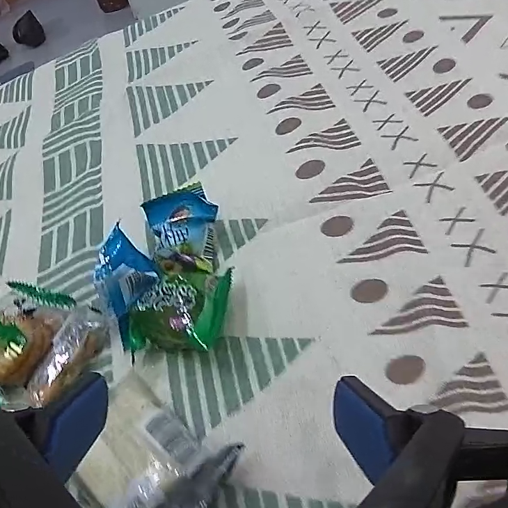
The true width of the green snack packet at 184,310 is 2 inches.
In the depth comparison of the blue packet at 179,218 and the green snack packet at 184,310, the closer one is the green snack packet.
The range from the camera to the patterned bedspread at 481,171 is 10 inches.
